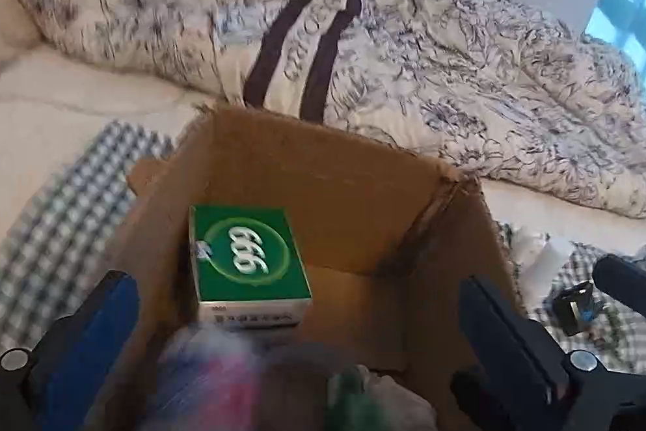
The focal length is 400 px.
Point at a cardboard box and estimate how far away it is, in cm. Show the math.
Location: (246, 264)
Endpoints: (191, 267), (302, 264)
Size in the image = √((302 − 191)² + (267 − 264)²) = 111 px
True size ≈ 7.7 cm
Depth = focal length × true size ÷ size in the image = 400 × 7.7 ÷ 111 = 27.7 cm
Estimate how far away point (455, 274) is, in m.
0.284
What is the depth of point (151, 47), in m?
0.558
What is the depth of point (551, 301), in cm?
41.0
